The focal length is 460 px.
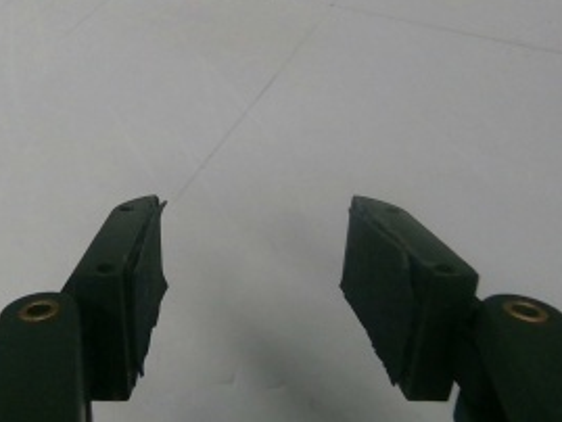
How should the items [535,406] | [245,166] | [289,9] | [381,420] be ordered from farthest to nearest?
[289,9], [245,166], [381,420], [535,406]

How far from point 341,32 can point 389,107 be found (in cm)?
5.4

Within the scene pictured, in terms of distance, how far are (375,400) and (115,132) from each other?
0.14m

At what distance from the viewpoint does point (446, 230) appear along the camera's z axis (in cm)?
15.7

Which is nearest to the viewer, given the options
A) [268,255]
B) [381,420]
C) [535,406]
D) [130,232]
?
[535,406]

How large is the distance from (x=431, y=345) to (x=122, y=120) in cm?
16.1

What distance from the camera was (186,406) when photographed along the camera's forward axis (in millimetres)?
124

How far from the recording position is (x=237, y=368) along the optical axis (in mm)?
130

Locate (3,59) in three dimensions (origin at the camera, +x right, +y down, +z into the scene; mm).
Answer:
(-146, -80, 222)

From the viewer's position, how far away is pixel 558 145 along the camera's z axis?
0.18 meters

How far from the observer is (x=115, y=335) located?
0.229 ft

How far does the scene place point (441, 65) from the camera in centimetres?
20.4

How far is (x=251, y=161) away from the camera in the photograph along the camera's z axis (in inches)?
6.92

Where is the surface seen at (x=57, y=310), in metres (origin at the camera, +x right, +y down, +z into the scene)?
(-0.034, 0.015, 0.065)

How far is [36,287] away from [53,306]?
94 mm

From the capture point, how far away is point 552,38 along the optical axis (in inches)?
8.34

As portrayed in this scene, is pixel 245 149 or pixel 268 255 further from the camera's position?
pixel 245 149

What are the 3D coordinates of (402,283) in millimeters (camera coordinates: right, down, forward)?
(20, 12, 81)

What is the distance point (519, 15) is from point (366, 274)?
0.615 feet

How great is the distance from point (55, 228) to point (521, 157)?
17.1 cm

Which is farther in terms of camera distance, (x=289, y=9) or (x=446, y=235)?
(x=289, y=9)

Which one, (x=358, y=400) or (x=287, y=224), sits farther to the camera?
(x=287, y=224)

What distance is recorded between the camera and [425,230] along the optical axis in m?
0.09
